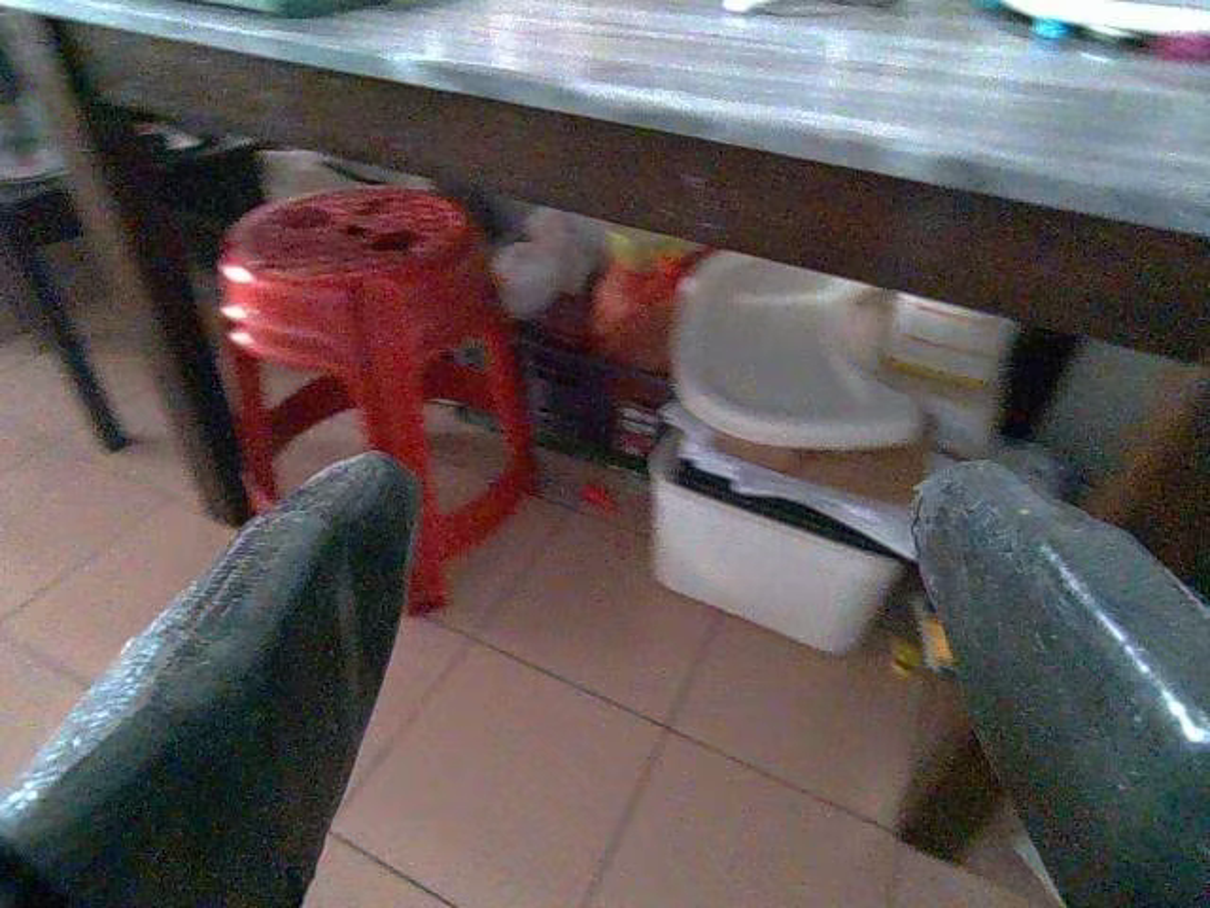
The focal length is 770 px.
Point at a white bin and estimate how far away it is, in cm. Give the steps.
Pixel: (813, 587)
Edges: (654, 500), (868, 624)
Apparent span = sqrt((868 - 654)^2 + (624 - 500)^2) = 247 px
Real span: about 30.7 cm
Depth = focal length * real span / apparent span = 770 * 30.7 / 247 = 95.7 cm
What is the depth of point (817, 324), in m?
1.07
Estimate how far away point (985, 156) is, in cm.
39.3
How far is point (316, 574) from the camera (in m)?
0.07
